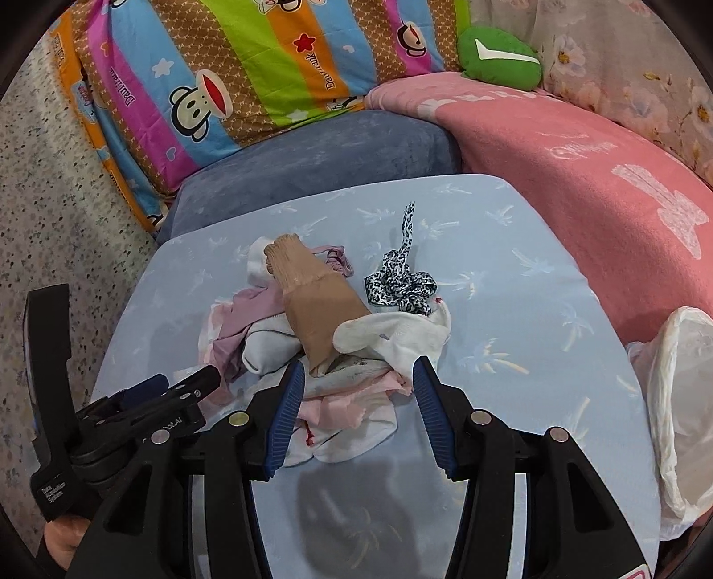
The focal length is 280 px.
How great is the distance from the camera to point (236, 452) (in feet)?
0.21

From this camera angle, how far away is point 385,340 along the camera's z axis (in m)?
0.17

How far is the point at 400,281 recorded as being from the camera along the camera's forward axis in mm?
234

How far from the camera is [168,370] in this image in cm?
25.2

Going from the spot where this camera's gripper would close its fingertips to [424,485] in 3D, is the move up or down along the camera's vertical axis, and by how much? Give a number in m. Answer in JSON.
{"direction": "down", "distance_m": 0.088}

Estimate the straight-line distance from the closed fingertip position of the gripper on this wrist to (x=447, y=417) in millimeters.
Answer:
56

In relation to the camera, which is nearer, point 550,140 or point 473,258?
point 473,258

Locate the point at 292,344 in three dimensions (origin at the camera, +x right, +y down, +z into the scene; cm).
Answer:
(-5.1, 3.5, 20.6)

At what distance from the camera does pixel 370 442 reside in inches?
7.02

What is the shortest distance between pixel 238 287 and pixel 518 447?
0.32m

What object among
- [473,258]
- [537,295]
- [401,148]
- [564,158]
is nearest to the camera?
[537,295]

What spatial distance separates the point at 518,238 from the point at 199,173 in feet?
2.74

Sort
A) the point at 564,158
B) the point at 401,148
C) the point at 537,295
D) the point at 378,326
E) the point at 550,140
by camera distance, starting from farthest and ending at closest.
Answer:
the point at 401,148
the point at 550,140
the point at 564,158
the point at 537,295
the point at 378,326

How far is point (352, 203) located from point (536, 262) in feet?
0.83

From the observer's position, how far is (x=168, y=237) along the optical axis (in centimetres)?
71.7

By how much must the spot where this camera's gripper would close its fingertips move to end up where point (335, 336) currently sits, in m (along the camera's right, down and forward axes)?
(-0.016, -0.013, 0.046)

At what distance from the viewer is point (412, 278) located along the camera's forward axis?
0.24m

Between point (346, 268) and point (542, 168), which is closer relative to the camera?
point (346, 268)

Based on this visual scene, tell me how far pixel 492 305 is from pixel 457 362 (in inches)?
2.60

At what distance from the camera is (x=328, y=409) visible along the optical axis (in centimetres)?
14.6

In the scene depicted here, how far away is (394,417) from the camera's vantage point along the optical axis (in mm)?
180

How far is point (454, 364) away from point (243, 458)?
0.17 metres

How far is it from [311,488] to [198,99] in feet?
2.92

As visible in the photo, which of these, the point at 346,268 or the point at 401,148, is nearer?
the point at 346,268

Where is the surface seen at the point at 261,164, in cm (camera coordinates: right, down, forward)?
(-23.7, -33.3, 59.4)

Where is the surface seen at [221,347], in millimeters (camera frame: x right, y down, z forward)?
(-114, 40, 208)

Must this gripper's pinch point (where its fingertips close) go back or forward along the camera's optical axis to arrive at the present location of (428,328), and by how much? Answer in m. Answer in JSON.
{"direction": "forward", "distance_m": 0.033}
